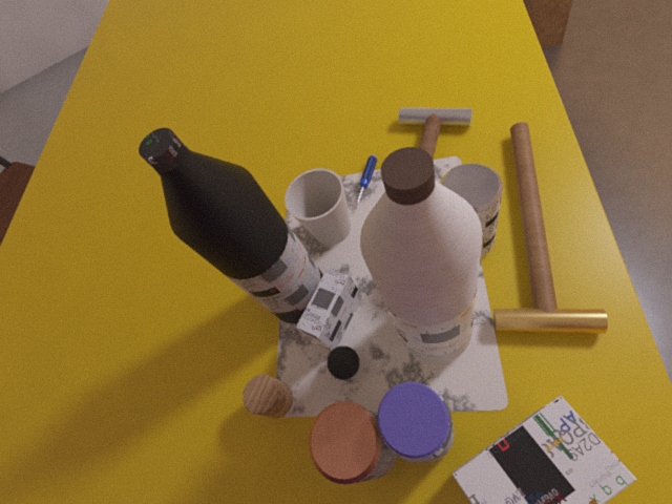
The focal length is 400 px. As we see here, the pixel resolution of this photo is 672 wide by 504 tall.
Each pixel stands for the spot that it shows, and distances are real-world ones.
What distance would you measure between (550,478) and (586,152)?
152.7cm

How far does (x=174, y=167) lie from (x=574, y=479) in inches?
14.21

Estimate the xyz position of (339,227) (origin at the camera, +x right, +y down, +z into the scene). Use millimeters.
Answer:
(5, -34, 544)

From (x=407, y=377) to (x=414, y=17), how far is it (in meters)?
0.68

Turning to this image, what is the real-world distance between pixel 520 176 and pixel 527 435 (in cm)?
35.0

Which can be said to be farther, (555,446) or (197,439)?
(197,439)

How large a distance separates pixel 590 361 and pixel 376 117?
47.5 centimetres

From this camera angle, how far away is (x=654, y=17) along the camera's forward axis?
1.68m

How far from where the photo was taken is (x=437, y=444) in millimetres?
303

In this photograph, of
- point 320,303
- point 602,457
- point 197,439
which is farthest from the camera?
point 197,439

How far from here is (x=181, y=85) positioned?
87.6 cm

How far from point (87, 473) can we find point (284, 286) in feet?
1.24

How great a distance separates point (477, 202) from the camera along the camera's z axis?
1.364ft

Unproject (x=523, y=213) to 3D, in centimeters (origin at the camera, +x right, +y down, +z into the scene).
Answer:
(23.8, -4.9, 50.6)

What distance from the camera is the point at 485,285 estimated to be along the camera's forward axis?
0.50 metres

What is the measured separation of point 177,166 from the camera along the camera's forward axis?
30.2cm

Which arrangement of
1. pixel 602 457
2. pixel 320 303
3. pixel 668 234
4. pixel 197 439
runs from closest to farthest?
pixel 602 457, pixel 320 303, pixel 197 439, pixel 668 234

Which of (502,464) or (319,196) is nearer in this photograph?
(502,464)

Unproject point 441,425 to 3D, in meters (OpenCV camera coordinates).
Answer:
(0.082, 0.135, 0.308)

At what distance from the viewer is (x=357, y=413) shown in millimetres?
352

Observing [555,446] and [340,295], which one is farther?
[340,295]

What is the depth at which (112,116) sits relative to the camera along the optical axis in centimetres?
89.3

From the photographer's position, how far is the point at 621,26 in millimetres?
1703
